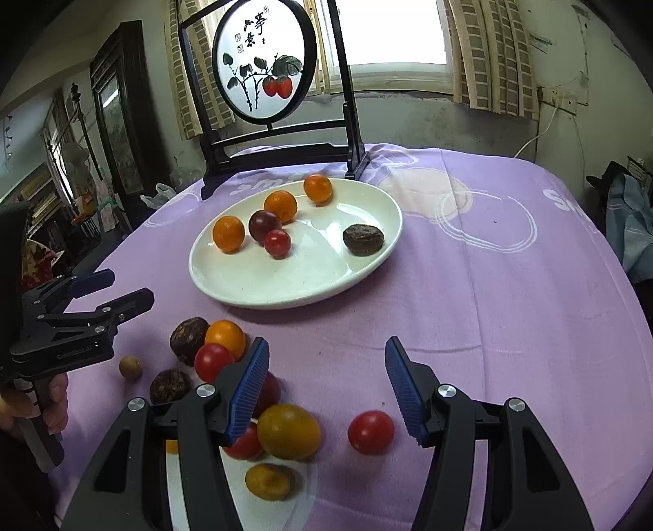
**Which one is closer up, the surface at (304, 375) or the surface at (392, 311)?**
the surface at (304, 375)

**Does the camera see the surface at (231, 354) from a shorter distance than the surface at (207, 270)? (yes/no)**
yes

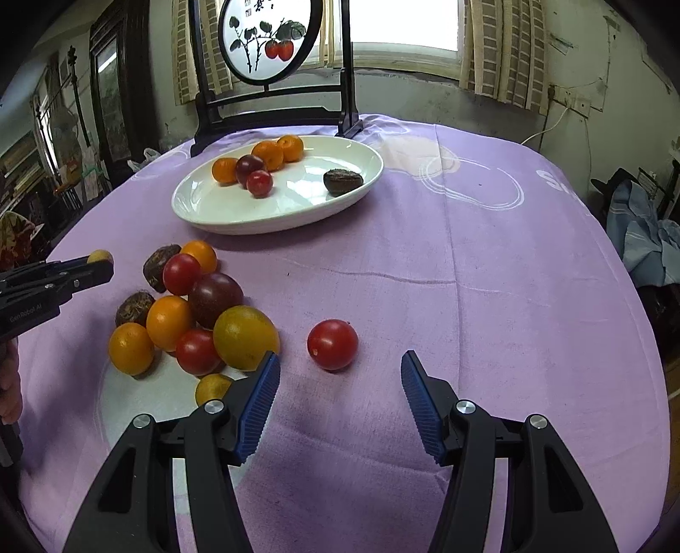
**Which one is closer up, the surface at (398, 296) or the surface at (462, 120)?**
the surface at (398, 296)

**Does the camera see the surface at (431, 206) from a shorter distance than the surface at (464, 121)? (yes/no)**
yes

